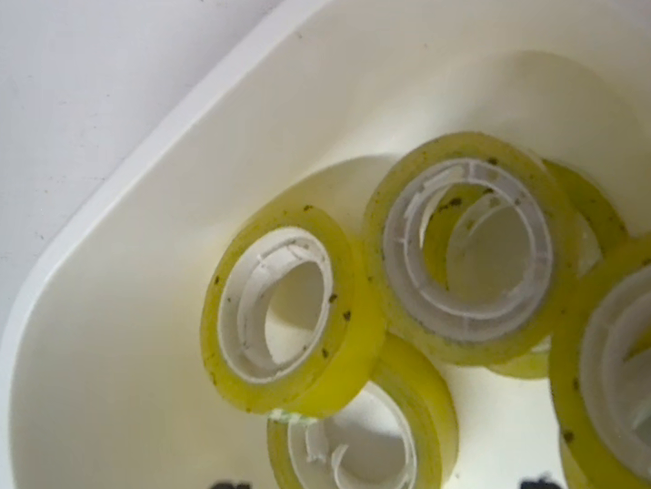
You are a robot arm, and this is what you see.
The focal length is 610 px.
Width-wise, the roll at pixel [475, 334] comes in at 4.4 centimetres.
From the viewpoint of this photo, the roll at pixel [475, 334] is 13.0 centimetres away.
